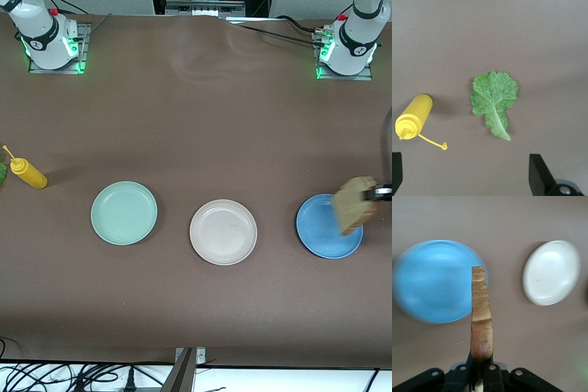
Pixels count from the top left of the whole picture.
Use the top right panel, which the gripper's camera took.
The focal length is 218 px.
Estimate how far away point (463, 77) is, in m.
0.519
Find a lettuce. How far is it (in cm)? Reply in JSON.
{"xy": [493, 96], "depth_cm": 51.4}
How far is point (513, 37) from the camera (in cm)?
50.4
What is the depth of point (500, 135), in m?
0.526
